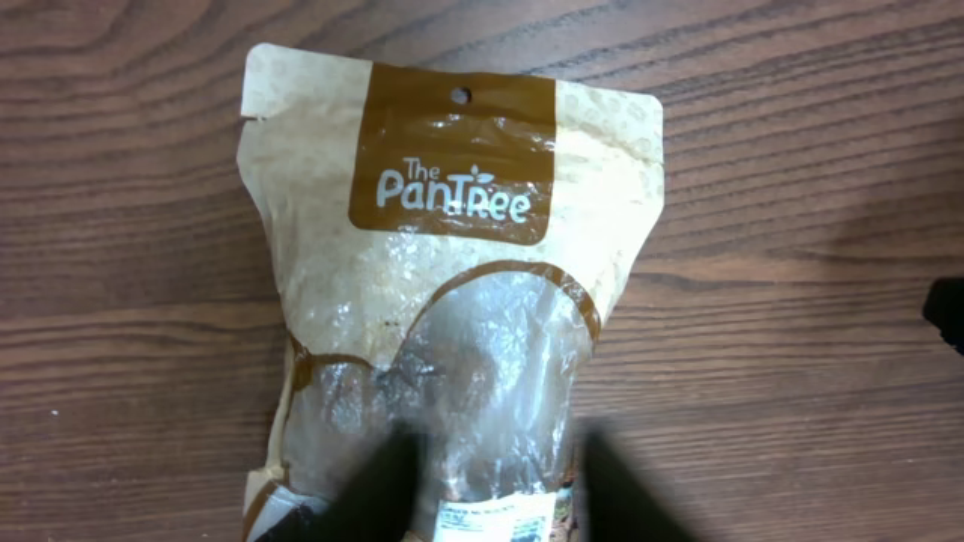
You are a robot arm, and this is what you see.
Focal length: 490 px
fingertip-to-packet at pixel [457, 188] displacement:
left: 0.9 centimetres, then up: 2.2 centimetres, then forward: 9.8 centimetres
